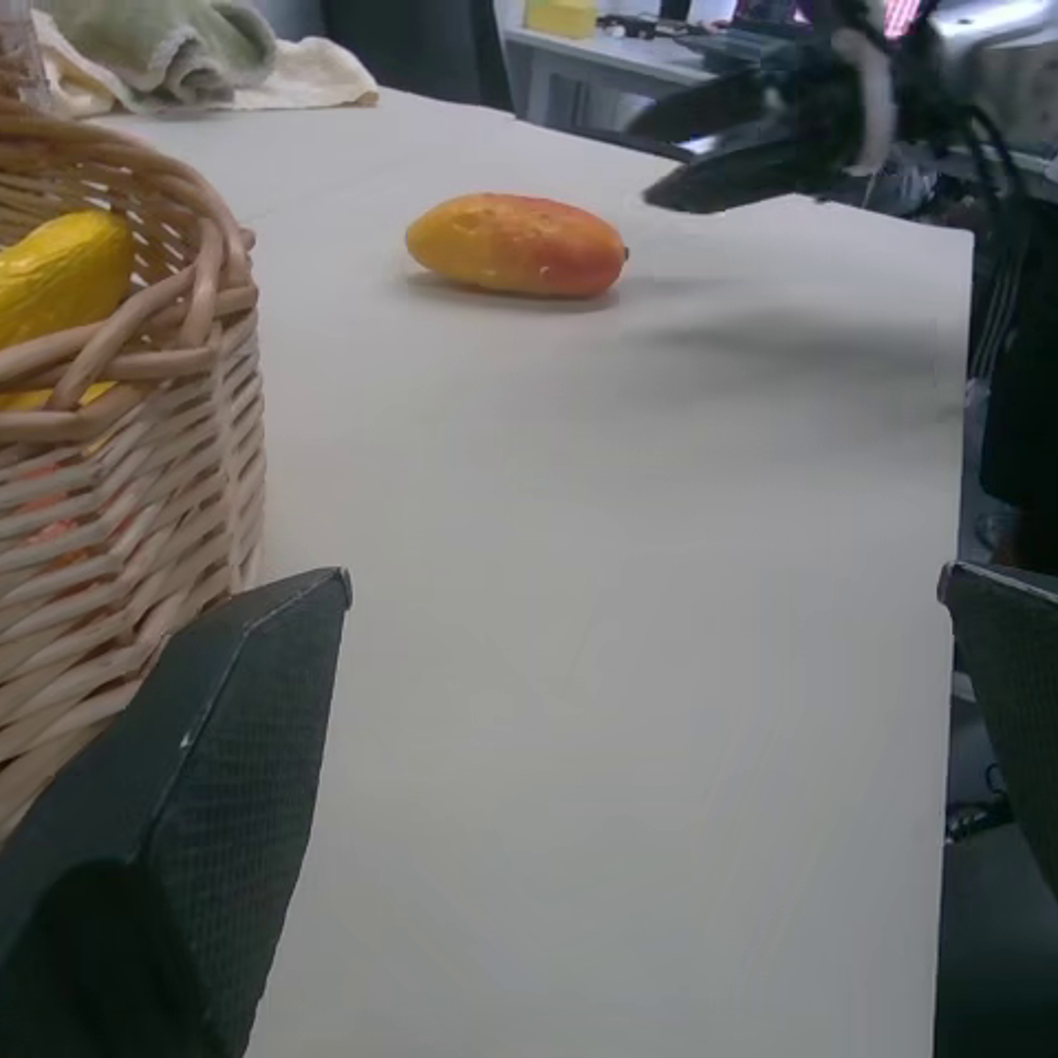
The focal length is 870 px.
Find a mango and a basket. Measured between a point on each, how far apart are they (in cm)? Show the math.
Mango: at (516, 243), depth ≈ 41.2 cm
Basket: at (31, 549), depth ≈ 13.8 cm
Offset across the image ≈ 15.6 cm
Depth offset = 41.2 − 13.8 = 27.4 cm
Distance = √(offset across the image² + depth offset²) = √(15.6² + 27.4²) = 31.5 cm
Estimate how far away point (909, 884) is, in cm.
19.9
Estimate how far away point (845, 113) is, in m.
0.38
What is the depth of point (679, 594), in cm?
26.8
